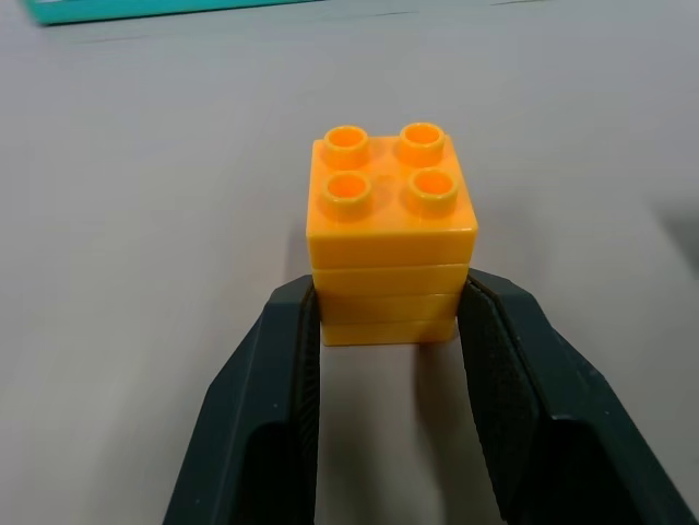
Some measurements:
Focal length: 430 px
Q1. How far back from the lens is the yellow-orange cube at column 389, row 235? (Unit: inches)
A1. Roughly 3.1 in.

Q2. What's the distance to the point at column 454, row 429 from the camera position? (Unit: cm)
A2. Roughly 8.6 cm.

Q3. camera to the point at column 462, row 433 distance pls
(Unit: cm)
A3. Roughly 8.5 cm.

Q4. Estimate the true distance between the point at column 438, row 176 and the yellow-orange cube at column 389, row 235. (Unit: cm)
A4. Roughly 1.6 cm.

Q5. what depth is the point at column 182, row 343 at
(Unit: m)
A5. Roughly 0.097 m.

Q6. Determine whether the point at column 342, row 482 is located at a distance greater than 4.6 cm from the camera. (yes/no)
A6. Yes.

